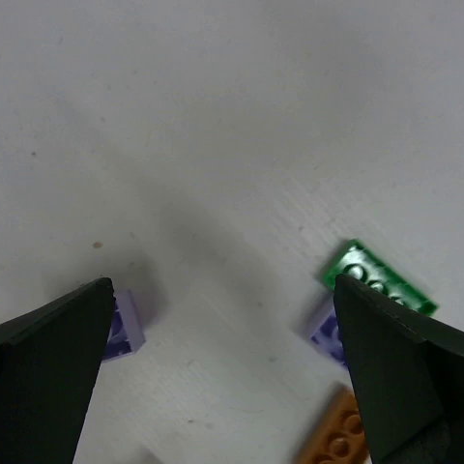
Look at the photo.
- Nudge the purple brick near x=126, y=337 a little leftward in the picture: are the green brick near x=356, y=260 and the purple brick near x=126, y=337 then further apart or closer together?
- Further apart
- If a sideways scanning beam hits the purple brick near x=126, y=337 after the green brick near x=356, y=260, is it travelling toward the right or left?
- Left
